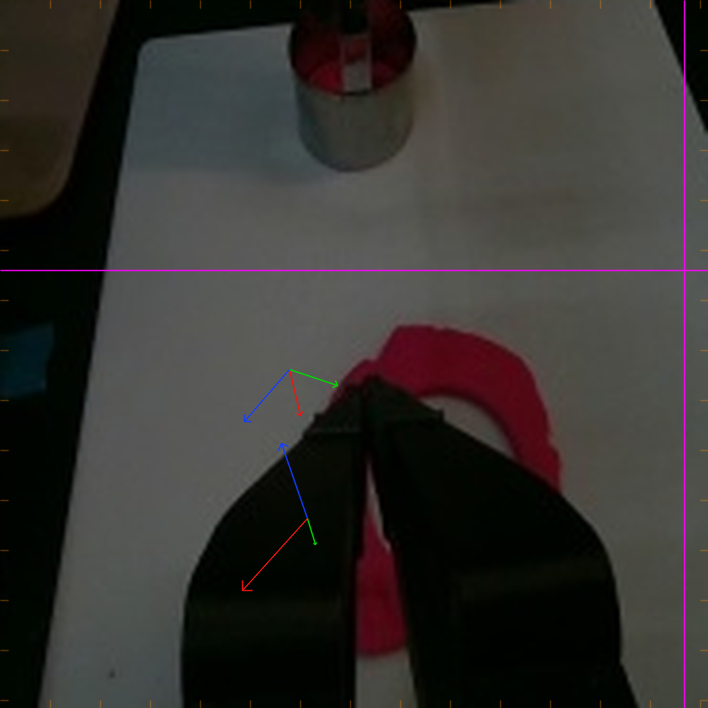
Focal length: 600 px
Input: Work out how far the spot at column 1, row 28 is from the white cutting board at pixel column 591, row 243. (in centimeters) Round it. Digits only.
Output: 36
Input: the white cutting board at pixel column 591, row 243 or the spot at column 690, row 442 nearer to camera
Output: spot at column 690, row 442
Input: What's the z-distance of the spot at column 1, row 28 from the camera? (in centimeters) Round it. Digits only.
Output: 36
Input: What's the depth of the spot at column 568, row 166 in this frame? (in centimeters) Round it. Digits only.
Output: 30
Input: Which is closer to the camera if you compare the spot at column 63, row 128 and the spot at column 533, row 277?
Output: spot at column 533, row 277
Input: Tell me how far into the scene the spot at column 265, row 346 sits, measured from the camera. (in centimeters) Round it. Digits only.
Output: 27
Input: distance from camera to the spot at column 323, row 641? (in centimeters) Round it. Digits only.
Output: 7
